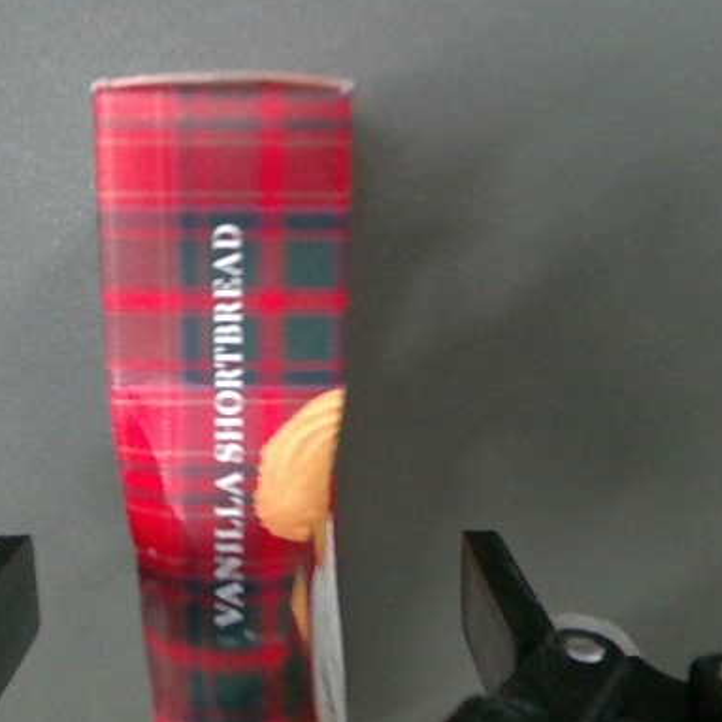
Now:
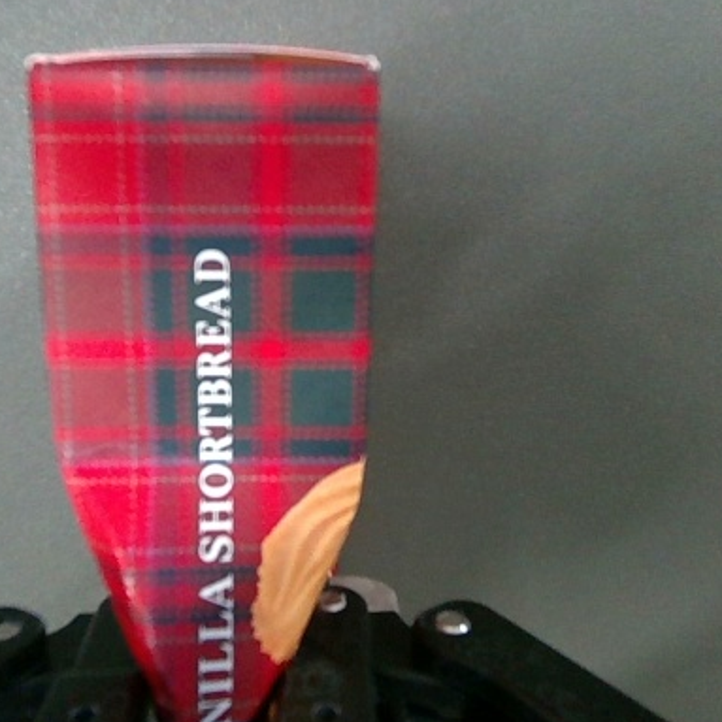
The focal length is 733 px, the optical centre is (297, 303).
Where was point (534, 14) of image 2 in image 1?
[501, 42]
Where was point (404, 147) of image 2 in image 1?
[387, 156]
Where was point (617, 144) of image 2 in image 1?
[572, 155]
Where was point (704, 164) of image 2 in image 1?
[648, 174]
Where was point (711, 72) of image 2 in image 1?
[655, 94]
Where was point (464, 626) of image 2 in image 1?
on the gripper
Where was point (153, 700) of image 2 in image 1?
on the gripper
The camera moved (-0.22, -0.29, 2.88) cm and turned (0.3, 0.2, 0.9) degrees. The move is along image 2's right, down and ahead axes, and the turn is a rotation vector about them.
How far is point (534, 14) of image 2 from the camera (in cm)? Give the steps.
Match in image 1: (501, 42)
Lens distortion: small
With the camera's turn undone = (501, 42) rotated by (-0.3, -0.2, -0.9) degrees = (494, 43)
Disparity in x = 494 − 534 = -40 px
Pixels from centre = 494 − 297 = 197 px
Depth = (focal length × move right − pixels from centre × move ahead) / disparity = (733 × (-0.22) − 197 × 2.88) / (-40) = (-161.26 − 567.36) / (-40) = -728.62 / (-40) = 18.2 cm
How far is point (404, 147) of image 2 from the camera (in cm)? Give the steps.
Match in image 1: (387, 156)
Lens distortion: small
With the camera's turn undone = (387, 156) rotated by (-0.3, -0.2, -0.9) degrees = (382, 159)
Disparity in x = 382 − 404 = -22 px
Pixels from centre = 382 − 297 = 85 px
Depth = (focal length × move right − pixels from centre × move ahead) / disparity = (733 × (-0.22) − 85 × 2.88) / (-22) = (-161.26 − 244.8) / (-22) = -406.06 / (-22) = 18.5 cm
